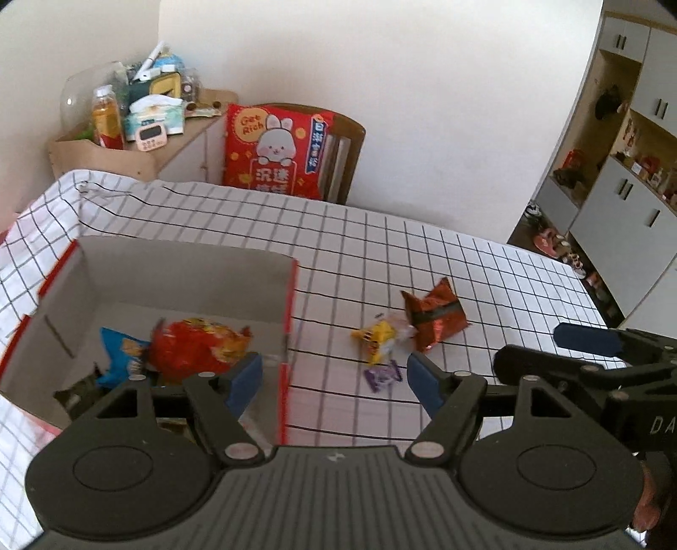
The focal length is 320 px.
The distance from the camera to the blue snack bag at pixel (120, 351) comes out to 25 centimetres.
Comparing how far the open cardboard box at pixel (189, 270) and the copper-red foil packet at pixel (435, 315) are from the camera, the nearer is the open cardboard box.
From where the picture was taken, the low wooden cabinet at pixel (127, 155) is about 51 centimetres away.
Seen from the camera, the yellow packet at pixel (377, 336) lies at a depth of 35 centimetres.
